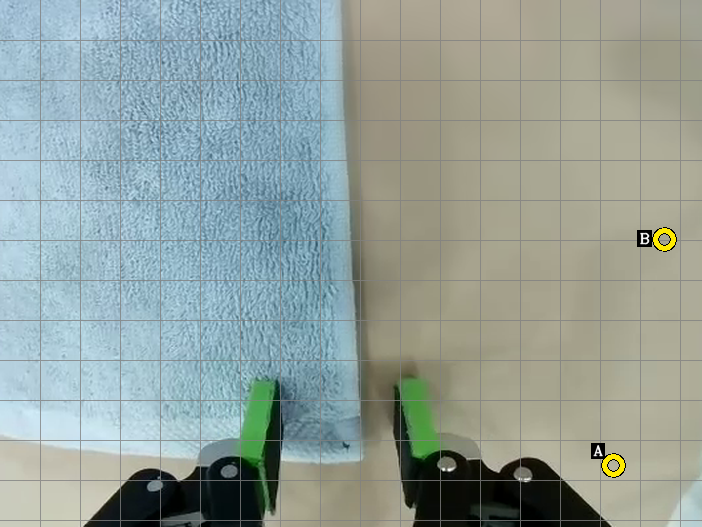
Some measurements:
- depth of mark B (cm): 14
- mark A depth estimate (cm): 16
